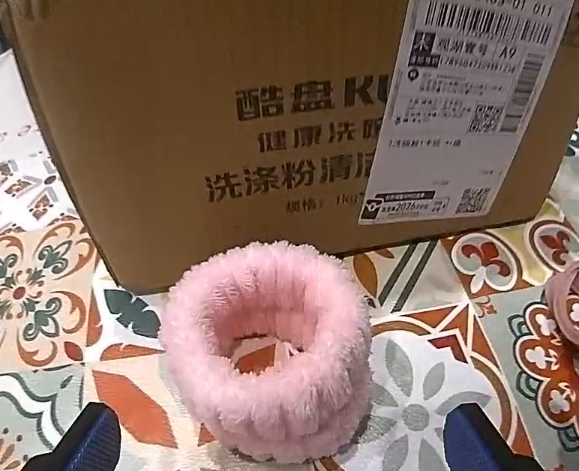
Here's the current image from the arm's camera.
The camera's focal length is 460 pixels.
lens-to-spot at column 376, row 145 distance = 18 cm
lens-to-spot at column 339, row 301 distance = 15 cm
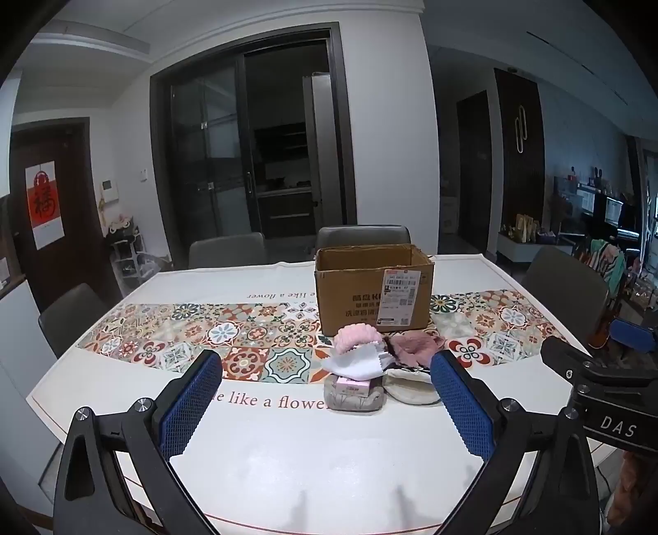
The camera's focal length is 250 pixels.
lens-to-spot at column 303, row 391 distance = 40 cm
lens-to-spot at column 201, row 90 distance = 137 cm
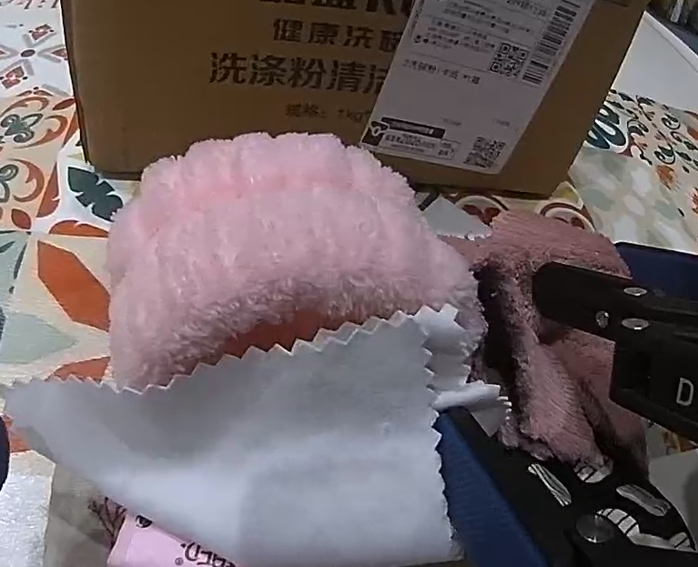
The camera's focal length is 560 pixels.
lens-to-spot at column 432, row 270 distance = 11 cm
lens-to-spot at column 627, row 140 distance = 35 cm
